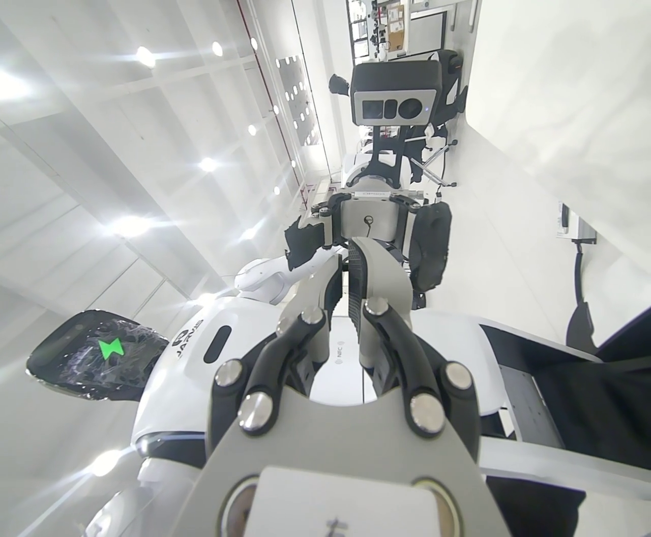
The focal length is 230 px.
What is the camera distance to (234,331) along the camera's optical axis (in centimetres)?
42.8

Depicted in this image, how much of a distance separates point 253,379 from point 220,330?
43.3cm

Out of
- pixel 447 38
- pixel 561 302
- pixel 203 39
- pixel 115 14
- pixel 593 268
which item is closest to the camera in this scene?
pixel 593 268

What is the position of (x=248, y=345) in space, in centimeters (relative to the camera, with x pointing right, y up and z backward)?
(-17.7, -17.1, -41.2)

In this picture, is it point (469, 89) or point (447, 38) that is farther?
point (447, 38)

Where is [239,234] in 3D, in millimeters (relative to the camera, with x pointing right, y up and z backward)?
(-2477, 389, -5311)

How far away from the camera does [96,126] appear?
10.135ft

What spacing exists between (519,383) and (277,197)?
21.768 feet

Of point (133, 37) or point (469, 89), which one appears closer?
point (469, 89)

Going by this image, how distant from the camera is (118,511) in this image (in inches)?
11.68

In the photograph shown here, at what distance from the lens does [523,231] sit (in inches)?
57.84

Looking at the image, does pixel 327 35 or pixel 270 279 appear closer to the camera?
pixel 270 279

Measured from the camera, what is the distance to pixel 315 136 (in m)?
6.728

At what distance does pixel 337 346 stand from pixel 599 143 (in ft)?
1.359

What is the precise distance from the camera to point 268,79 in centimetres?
589.7

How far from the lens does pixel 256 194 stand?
18.715ft

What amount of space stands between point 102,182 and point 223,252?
2.144 metres

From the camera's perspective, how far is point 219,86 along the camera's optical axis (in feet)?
15.430

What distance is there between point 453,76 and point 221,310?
2950 millimetres

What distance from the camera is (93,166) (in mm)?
3117

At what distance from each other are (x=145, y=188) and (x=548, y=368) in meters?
4.983

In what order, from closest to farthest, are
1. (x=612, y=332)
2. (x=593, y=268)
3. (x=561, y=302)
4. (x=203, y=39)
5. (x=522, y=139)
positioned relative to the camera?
(x=522, y=139) < (x=612, y=332) < (x=593, y=268) < (x=561, y=302) < (x=203, y=39)

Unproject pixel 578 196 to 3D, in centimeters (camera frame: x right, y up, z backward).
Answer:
(25.4, 6.0, -24.8)
